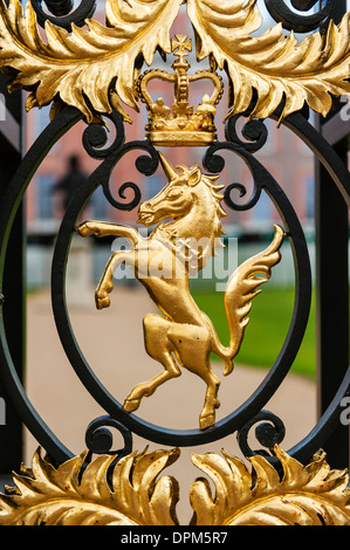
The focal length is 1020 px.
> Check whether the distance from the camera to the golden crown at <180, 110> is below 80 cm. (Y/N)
N
